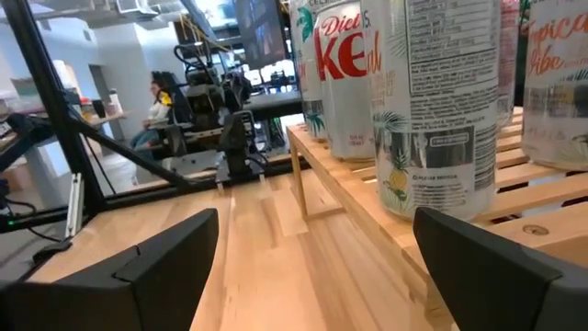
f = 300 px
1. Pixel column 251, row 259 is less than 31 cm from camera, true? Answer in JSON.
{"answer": false}
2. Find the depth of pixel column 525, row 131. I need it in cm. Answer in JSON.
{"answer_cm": 19.2}
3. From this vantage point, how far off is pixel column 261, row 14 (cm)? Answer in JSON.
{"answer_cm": 119.2}
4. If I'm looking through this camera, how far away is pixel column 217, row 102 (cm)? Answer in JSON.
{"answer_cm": 58.9}
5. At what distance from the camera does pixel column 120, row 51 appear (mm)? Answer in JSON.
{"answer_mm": 4462}
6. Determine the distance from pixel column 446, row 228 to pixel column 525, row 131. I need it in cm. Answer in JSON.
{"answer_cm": 15.6}
